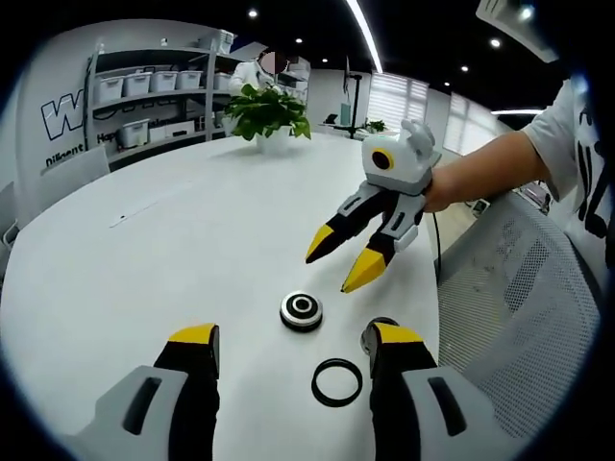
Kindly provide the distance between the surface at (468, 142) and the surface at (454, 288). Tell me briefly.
I get 580.2 centimeters.
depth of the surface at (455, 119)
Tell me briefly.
350.4 centimeters.
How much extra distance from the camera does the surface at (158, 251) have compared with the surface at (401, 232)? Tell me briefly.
My estimate is 6.8 centimeters.
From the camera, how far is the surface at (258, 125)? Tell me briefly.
Close to 70.6 centimeters.
